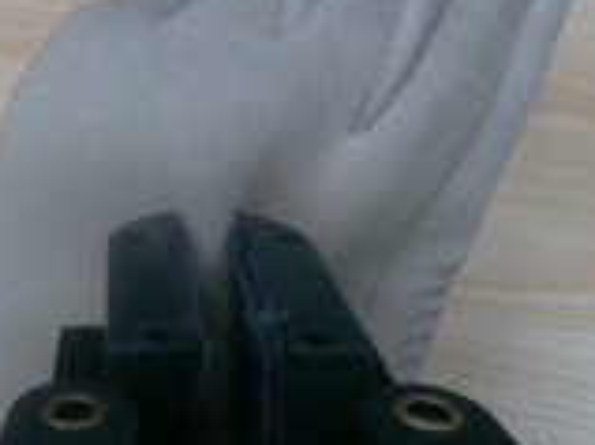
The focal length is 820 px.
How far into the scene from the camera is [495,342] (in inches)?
8.72

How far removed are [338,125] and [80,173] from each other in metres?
0.042

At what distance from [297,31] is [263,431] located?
8.3cm

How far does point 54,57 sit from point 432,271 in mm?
77

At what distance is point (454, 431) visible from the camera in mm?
73

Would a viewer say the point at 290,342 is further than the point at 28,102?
No

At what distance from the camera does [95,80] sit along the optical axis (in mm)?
130

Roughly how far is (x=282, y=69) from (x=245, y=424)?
0.065 meters

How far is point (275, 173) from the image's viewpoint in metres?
0.130

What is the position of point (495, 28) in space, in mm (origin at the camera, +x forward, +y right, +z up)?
(140, 30, 31)

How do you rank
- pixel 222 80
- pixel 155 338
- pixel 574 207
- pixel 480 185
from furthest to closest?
pixel 574 207 → pixel 480 185 → pixel 222 80 → pixel 155 338

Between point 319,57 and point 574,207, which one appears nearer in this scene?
point 319,57

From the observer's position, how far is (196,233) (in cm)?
12.5

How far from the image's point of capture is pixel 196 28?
0.146m

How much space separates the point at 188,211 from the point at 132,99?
0.067 ft

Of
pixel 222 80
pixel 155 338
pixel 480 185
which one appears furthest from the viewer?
pixel 480 185

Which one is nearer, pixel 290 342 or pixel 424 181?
pixel 290 342

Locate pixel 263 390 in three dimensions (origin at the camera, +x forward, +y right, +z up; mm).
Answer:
(80, -3, -16)

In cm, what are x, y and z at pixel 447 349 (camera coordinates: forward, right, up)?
(21.9, 3.7, -3.3)

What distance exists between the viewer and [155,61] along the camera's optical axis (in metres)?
0.134

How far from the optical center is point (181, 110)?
0.126 meters

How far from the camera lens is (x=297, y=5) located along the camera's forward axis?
0.160 metres
